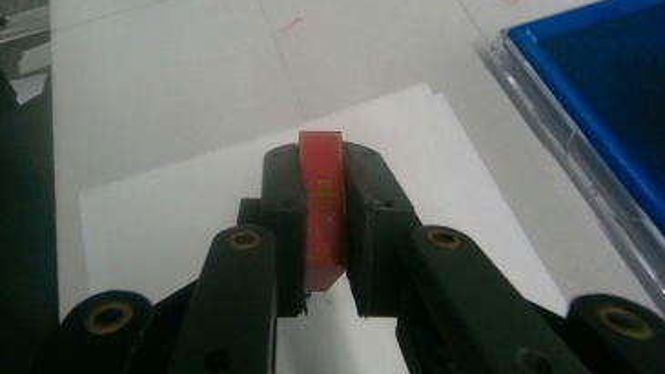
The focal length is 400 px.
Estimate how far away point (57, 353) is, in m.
0.051
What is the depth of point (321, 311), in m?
0.133
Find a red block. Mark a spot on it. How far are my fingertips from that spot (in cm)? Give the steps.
Where the fingertips would meet: at (314, 177), depth ≈ 11.2 cm
Red block: at (319, 145), depth ≈ 10.5 cm
Ahead = object depth − fingertip depth = 10.5 − 11.2 = -0.7 cm
Right of the fingertips ≈ 0.1 cm
Down from the fingertips ≈ -0.9 cm
Distance = √(ahead² + right² + down²) = √((-0.7)² + 0.1² + (-0.9)²) = 1.1 cm
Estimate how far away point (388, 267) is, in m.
0.076
